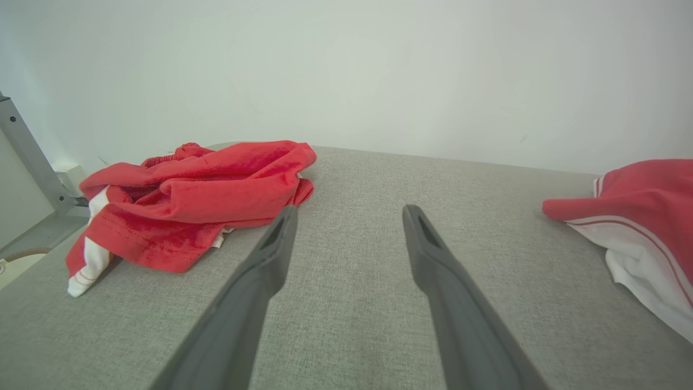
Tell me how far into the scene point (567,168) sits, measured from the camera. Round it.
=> 56 cm
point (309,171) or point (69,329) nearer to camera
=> Point (69,329)
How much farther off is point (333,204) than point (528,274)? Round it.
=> 7 cm
